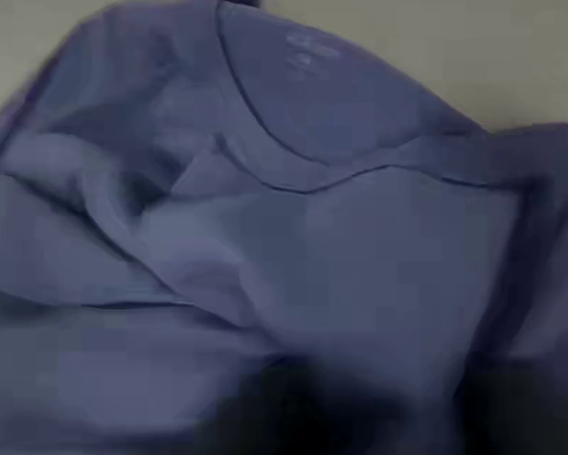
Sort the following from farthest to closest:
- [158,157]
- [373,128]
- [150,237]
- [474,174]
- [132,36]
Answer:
[132,36], [158,157], [150,237], [373,128], [474,174]

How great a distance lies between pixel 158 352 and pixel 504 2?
213 mm

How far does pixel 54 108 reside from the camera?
0.26 meters

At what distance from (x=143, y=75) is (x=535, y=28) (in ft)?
0.67

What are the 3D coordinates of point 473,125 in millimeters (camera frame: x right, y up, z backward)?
(66, 35, -126)

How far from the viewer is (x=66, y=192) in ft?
0.67

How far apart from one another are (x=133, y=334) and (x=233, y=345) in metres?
0.05

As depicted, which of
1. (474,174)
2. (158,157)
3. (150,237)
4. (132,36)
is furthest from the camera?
(132,36)

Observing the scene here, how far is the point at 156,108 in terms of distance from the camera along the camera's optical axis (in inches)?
7.98

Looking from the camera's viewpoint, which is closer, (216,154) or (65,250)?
(216,154)

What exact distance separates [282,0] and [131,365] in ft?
0.67

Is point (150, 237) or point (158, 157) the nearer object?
point (150, 237)

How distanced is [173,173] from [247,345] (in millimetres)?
85

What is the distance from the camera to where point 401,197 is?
0.421 ft

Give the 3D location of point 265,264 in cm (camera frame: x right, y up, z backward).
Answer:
(-0.7, -1.3, -14.2)

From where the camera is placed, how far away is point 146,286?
0.17 meters

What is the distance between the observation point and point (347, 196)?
139mm

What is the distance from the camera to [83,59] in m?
0.24

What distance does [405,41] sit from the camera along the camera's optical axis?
0.16 metres

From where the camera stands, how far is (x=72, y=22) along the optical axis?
15.76 inches

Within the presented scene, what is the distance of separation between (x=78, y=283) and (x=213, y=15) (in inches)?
5.80

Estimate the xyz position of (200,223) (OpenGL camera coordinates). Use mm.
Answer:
(-32, 1, -155)
